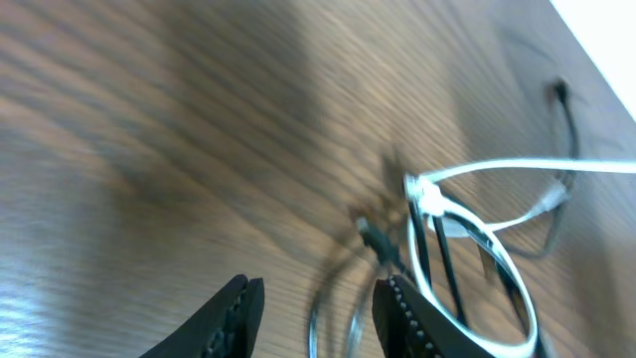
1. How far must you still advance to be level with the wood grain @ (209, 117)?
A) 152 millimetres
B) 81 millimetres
B
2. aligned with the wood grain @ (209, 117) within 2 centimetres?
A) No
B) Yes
A
